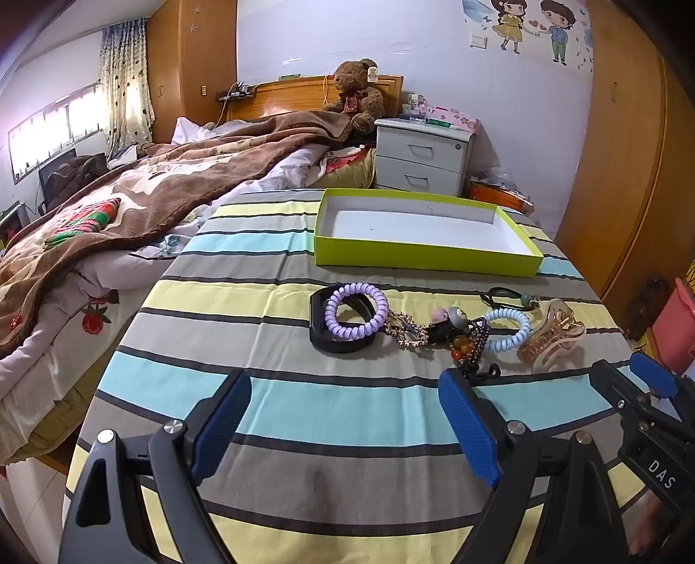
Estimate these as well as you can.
shallower of point <365, 444> and point <174, 339> ... point <365, 444>
estimated depth of point <557, 276> ... 286 millimeters
depth of point <504, 232> ... 346 millimeters
point <365, 444>–point <412, 523> distance ... 61 millimeters
distance from camera to point <462, 268> ... 276 millimeters
real distance point <462, 268> to point <504, 232> ... 150 millimeters
sensor-to-point <412, 523> distance ... 107 millimeters
point <532, 315> observed depth ... 233 millimeters
